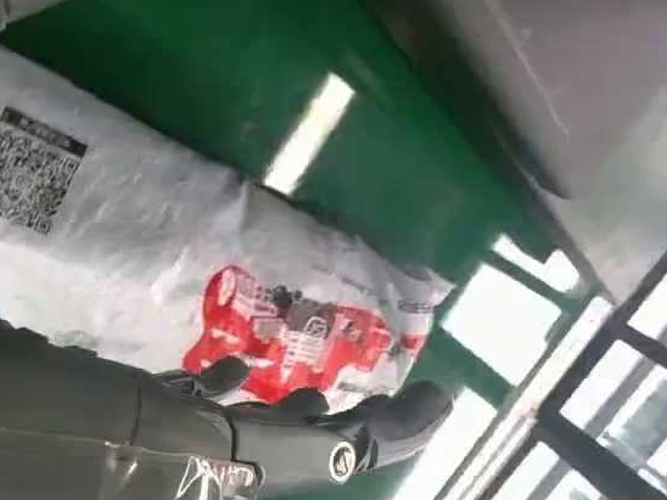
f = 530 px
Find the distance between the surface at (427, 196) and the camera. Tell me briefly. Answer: Looks like 39.6 cm.
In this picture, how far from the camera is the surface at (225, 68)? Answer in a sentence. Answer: The depth is 26.2 cm.
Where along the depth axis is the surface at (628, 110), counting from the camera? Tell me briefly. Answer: Close to 35.6 cm.
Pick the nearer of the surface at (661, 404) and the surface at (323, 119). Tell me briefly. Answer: The surface at (323, 119), it seems.
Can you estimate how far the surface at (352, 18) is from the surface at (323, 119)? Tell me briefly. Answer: 5.6 cm
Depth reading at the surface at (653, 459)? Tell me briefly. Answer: Depth: 229.7 cm.
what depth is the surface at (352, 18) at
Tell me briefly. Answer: About 28.8 cm from the camera.
